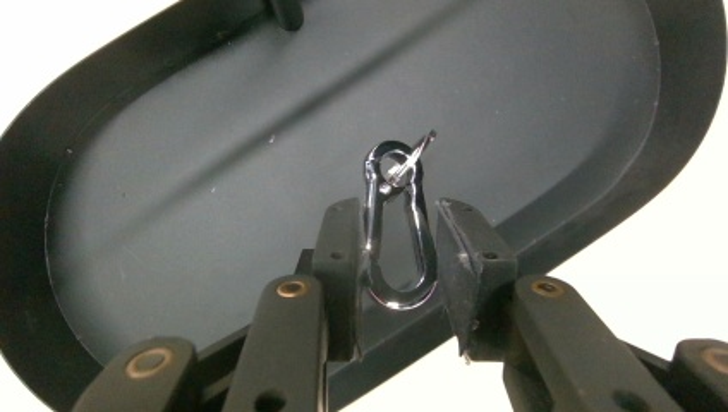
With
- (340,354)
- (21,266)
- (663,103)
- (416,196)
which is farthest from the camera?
(663,103)

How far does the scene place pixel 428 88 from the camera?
16.5cm

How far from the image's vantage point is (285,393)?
4.9 centimetres

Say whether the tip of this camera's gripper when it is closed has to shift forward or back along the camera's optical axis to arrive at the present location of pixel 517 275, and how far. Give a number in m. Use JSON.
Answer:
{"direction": "back", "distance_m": 0.037}

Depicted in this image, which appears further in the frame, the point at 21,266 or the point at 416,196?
the point at 21,266

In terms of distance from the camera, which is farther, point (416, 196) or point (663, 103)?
point (663, 103)

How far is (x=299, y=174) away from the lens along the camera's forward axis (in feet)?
0.53

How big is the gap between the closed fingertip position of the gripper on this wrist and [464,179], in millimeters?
66

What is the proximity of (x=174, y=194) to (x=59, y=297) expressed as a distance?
0.06 m

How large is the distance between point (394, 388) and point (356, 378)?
0.02 meters

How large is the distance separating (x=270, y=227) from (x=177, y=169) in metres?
0.05

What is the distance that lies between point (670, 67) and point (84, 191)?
26.2 centimetres

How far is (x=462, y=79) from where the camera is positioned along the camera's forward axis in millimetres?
166

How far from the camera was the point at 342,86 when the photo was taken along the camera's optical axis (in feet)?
0.53

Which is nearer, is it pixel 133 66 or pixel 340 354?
pixel 340 354

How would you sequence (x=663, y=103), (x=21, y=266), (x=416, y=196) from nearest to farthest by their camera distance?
1. (x=416, y=196)
2. (x=21, y=266)
3. (x=663, y=103)

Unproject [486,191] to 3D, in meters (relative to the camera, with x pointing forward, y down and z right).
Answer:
(0.167, -0.007, 0.055)

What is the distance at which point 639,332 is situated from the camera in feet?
0.57

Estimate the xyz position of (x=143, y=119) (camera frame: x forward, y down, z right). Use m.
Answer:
(0.157, -0.037, -0.094)

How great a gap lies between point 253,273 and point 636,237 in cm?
17.6

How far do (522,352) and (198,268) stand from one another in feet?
0.44

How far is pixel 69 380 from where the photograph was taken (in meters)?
0.14

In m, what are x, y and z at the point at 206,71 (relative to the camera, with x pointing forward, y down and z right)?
(0.159, -0.058, -0.067)

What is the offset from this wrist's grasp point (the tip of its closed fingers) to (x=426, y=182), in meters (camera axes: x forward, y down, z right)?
(0.052, -0.018, 0.018)

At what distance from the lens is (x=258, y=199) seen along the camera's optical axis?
0.16 meters

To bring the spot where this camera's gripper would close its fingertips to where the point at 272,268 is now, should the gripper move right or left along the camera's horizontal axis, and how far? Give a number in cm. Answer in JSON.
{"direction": "left", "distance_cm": 4.9}

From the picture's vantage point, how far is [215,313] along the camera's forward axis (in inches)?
6.30
